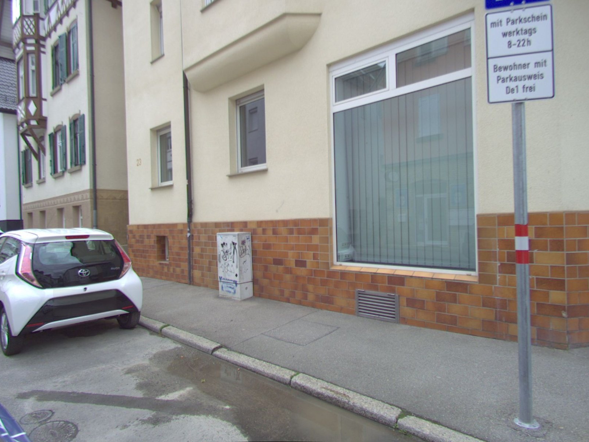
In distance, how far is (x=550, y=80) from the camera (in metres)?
2.51

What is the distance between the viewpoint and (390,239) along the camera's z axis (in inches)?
208

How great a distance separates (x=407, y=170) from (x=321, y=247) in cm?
161

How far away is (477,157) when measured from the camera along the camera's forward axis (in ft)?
13.9

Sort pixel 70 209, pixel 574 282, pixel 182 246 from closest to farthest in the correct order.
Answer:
pixel 574 282 → pixel 182 246 → pixel 70 209

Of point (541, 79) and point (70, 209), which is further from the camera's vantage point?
point (70, 209)

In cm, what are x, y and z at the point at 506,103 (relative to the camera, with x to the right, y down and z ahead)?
(220, -118, 390)

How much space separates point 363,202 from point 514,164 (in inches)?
82.6

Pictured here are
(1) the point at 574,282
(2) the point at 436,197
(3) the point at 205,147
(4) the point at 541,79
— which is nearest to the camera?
(4) the point at 541,79

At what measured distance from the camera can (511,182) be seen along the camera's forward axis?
3.90m

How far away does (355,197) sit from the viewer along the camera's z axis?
5.65m

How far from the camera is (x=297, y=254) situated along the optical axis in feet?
19.0

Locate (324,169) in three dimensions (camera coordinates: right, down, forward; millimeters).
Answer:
(443, -741, 5429)

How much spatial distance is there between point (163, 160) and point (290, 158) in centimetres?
476

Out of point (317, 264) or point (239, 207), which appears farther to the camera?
point (239, 207)

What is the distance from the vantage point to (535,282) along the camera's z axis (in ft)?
12.3

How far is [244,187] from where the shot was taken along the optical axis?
664cm

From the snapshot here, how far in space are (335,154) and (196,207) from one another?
3.61 metres

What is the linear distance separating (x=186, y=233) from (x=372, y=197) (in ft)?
14.1

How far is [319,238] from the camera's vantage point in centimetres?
551

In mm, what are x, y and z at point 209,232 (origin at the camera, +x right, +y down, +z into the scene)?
(-1714, 229, 7289)

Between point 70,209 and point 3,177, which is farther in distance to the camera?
point 3,177

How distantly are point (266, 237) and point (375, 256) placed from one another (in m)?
1.89
